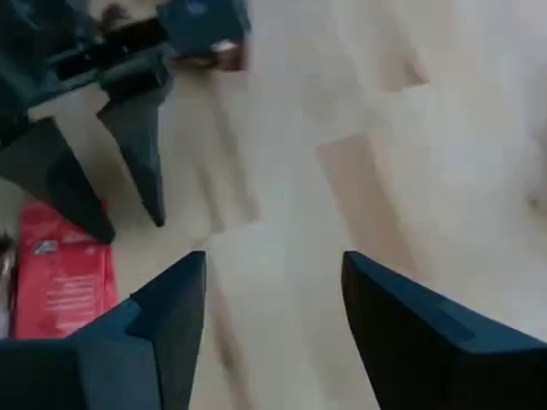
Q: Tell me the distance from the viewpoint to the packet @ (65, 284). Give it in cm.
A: 18.8
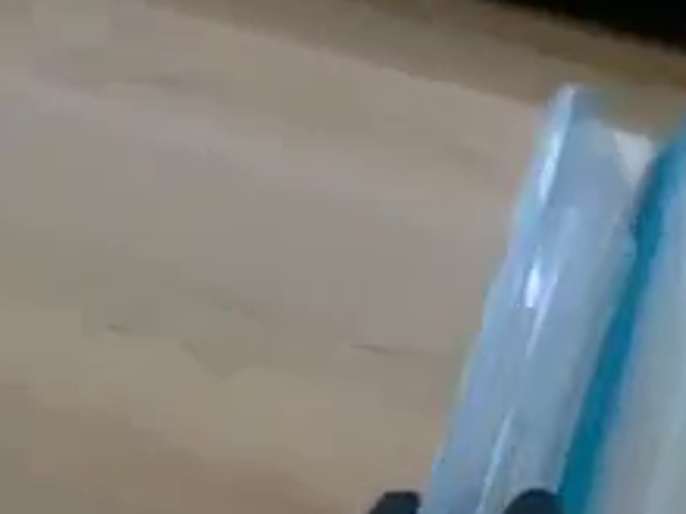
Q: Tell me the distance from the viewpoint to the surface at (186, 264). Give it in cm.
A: 14.9
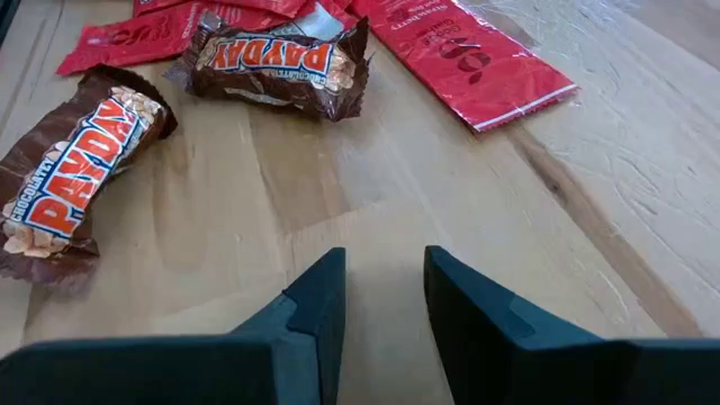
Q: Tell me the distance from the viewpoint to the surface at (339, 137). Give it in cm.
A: 14.4
